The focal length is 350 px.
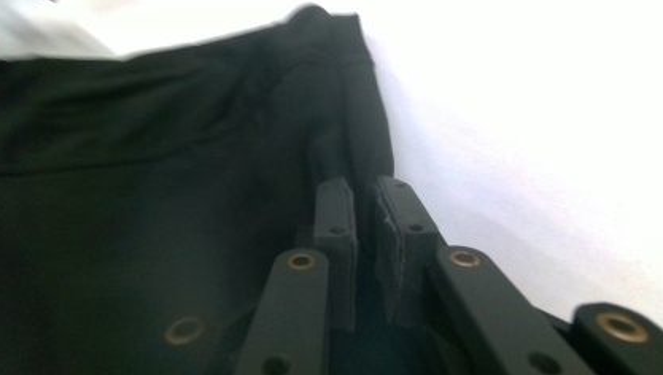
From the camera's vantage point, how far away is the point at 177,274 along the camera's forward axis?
0.114m

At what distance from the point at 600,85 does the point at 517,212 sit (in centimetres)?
8.6

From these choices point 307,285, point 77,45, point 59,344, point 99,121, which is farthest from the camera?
point 77,45

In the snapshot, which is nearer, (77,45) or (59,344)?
(59,344)

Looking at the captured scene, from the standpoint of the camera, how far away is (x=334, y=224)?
8.0 cm

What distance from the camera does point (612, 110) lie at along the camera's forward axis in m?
0.161

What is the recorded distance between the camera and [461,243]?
13.7 cm

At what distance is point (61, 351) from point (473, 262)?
0.115 metres

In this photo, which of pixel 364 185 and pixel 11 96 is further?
pixel 11 96

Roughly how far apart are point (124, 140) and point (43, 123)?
0.044 meters

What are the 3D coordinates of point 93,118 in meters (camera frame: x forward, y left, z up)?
(0.163, 0.114, 0.033)

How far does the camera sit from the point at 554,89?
0.169 metres

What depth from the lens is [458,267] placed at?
2.66 inches

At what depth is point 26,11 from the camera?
226 mm

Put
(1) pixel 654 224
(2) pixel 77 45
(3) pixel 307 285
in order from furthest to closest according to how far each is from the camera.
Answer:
(2) pixel 77 45, (1) pixel 654 224, (3) pixel 307 285

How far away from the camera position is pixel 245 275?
0.115 metres

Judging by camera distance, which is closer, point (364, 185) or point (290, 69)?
point (364, 185)

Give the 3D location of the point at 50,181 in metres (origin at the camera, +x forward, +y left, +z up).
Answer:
(0.142, 0.117, 0.002)

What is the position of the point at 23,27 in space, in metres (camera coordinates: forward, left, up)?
(0.218, 0.197, 0.102)

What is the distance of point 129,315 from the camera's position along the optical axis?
0.106 metres

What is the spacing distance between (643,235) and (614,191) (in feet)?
0.065

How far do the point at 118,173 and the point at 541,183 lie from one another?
179mm

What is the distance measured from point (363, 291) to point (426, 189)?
6.7 centimetres
